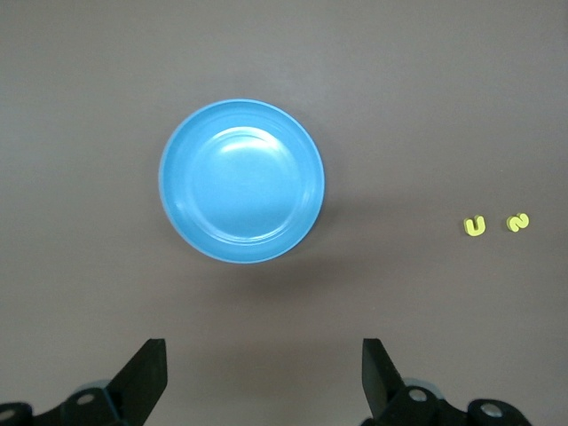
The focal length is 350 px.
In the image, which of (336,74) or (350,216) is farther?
(350,216)

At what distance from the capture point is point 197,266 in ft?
1.505

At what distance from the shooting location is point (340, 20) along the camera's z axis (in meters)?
0.401

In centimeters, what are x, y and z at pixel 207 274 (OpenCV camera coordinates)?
(-10.7, 7.7, 46.1)

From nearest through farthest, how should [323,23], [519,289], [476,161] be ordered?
[323,23] < [476,161] < [519,289]

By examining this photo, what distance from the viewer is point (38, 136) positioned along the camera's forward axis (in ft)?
1.402

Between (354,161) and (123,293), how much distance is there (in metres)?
0.354

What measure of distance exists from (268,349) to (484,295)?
12.00 inches

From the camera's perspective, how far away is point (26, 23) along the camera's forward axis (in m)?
0.404

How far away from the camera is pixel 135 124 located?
425 millimetres

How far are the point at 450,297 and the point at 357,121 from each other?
0.268 meters

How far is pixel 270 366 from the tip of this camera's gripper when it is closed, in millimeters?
355

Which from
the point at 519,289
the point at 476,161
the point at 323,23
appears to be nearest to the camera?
the point at 323,23

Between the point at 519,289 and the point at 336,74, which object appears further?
the point at 519,289

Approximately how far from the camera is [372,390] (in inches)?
5.21

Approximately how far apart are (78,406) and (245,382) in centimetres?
42.9

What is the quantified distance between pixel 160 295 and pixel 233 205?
164 millimetres

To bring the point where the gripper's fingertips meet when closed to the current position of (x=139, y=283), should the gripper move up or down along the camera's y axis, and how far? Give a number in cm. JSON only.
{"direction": "down", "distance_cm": 2.8}

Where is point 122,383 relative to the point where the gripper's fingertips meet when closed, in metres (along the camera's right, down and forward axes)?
(-0.045, -0.006, -0.049)

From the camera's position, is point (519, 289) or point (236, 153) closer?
point (236, 153)

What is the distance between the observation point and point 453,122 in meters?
0.422

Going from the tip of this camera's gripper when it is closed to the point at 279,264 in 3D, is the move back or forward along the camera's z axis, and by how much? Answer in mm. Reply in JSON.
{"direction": "forward", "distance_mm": 293}

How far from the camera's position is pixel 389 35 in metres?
0.404

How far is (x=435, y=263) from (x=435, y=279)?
23 millimetres

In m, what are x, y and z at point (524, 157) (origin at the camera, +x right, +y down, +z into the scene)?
(0.299, -0.075, 0.430)

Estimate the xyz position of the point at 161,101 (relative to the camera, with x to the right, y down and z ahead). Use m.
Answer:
(-0.153, -0.141, 0.419)

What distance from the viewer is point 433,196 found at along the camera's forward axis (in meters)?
0.439
